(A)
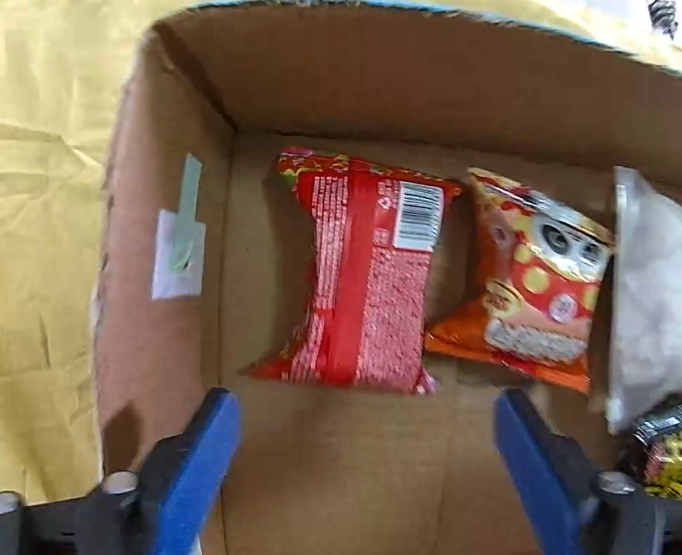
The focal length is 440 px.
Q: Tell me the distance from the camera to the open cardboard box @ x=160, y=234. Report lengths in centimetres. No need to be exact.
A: 14
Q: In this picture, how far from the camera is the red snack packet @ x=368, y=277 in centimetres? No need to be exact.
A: 18
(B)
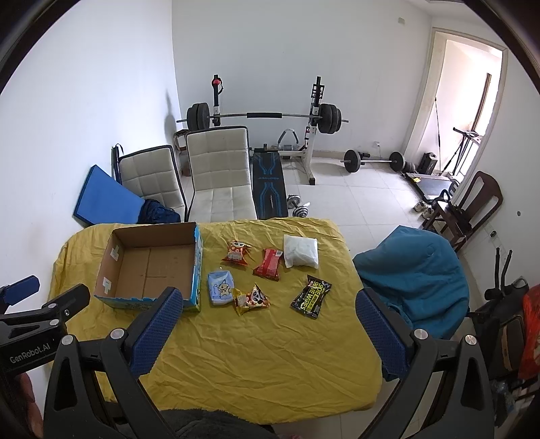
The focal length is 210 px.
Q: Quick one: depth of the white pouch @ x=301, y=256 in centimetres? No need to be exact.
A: 62
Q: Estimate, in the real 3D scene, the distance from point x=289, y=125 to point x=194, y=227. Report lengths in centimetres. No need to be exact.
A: 190
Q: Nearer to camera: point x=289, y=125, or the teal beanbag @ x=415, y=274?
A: teal beanbag @ x=415, y=274
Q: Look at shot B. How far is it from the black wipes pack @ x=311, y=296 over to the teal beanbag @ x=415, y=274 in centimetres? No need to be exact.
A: 42
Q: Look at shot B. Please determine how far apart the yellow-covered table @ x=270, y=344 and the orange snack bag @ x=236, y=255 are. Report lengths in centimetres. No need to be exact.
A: 28
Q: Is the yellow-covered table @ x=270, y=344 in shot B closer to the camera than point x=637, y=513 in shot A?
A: No
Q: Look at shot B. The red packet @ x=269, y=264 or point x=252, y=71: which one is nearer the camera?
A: red packet @ x=269, y=264
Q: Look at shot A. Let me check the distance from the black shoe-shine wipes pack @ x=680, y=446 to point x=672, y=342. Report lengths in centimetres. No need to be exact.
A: 5
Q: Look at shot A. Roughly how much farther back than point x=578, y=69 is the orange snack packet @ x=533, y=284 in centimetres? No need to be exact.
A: 5
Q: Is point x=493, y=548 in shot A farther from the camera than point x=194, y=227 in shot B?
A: No
